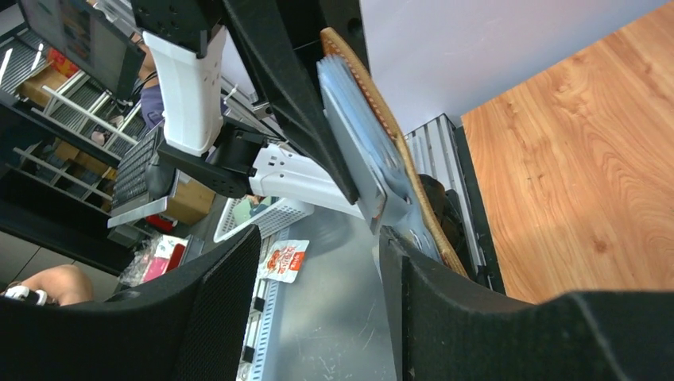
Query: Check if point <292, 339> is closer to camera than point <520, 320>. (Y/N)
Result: N
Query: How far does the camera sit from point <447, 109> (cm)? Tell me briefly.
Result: In camera coordinates, point <447, 109> has a depth of 70.5 cm.
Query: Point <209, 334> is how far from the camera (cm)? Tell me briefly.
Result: Point <209, 334> appears at a camera distance of 8.8 cm.
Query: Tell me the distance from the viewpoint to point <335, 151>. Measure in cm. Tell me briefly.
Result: The distance between the lens and point <335, 151> is 16.9 cm.
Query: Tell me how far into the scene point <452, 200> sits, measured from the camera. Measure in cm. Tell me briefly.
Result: The camera sees point <452, 200> at a depth of 56.6 cm.
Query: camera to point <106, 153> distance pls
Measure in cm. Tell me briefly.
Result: The camera's distance to point <106, 153> comes out to 390.3 cm.
